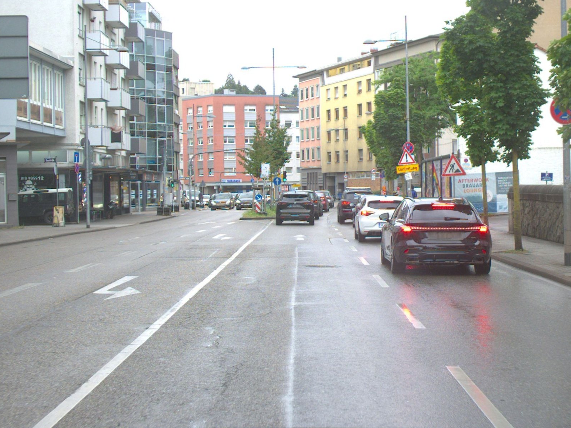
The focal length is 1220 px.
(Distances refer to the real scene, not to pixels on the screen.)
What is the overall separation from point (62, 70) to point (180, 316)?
174 feet

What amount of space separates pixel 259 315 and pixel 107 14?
212 ft

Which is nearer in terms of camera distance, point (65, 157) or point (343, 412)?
point (343, 412)

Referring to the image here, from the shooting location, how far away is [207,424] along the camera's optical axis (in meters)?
8.36

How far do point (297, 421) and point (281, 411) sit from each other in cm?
32

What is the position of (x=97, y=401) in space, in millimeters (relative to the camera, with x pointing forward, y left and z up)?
(9096, 1393, -1379)

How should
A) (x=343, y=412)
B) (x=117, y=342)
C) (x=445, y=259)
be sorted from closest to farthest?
(x=343, y=412) < (x=117, y=342) < (x=445, y=259)

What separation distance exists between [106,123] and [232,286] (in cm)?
5886

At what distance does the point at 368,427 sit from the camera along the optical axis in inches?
328

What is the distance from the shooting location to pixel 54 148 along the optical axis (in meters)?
70.6

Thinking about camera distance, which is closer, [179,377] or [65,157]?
[179,377]

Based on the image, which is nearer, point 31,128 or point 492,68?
point 492,68

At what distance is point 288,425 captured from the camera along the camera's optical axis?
8.36 metres

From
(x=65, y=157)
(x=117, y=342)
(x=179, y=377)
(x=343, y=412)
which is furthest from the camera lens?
(x=65, y=157)

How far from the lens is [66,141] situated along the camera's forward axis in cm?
7049

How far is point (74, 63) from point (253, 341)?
56412 millimetres

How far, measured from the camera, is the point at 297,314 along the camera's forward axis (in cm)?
1584

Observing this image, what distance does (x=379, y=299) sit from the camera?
59.3 feet

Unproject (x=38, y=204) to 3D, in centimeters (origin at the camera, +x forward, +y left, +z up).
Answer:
(6852, 1381, 54)

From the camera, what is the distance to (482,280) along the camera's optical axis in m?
22.0

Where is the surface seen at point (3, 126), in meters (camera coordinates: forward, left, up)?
(48.26, 11.12, 3.42)

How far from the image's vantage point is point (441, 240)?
71.1 feet

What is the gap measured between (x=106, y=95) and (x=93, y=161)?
487 cm
